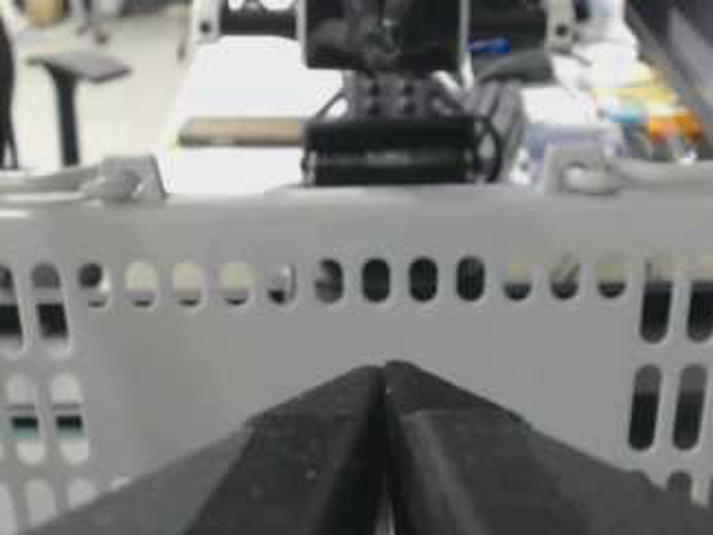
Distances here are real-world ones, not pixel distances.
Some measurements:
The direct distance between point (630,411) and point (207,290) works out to 119 millimetres.
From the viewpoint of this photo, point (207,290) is 377 millimetres away.
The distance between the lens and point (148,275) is 376 millimetres.
